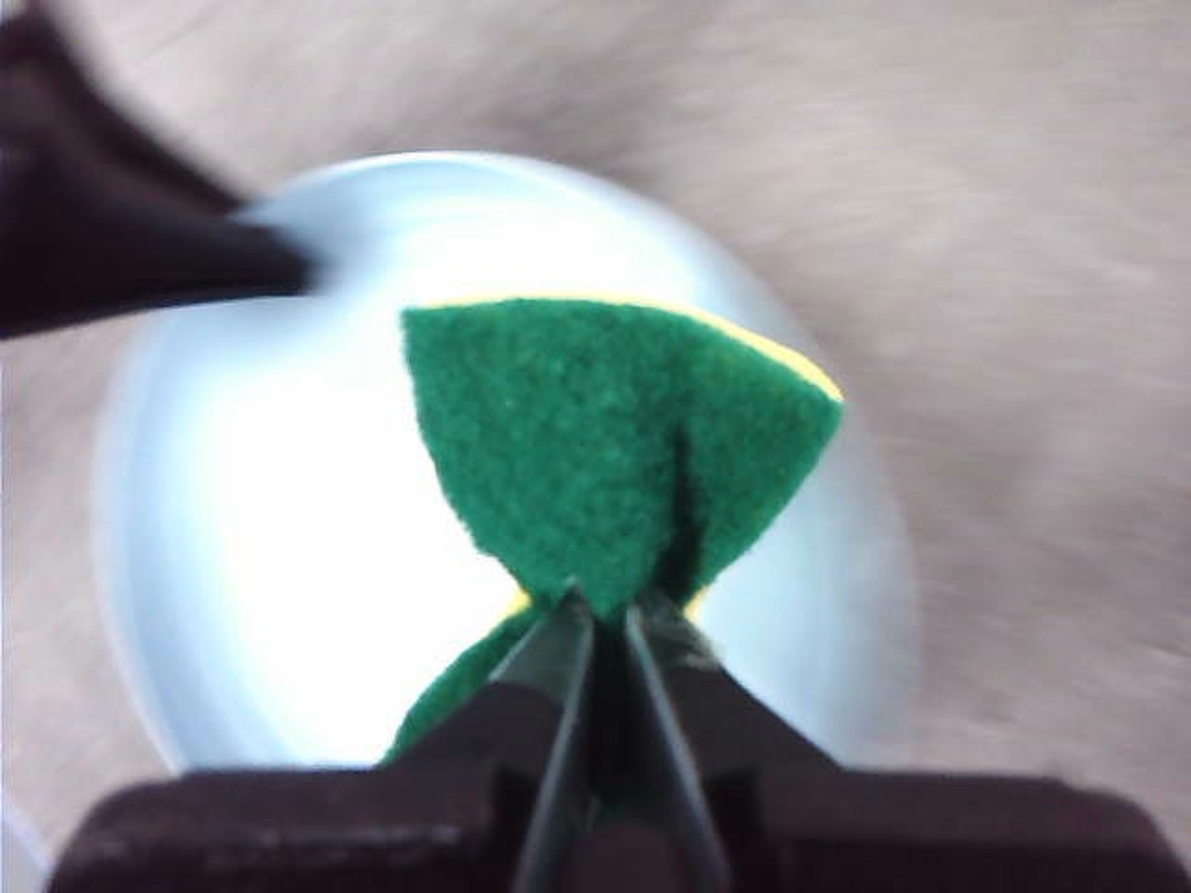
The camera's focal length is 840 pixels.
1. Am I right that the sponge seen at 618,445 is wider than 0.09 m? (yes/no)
No.
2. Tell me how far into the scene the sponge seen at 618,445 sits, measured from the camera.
Approx. 12.7 cm.
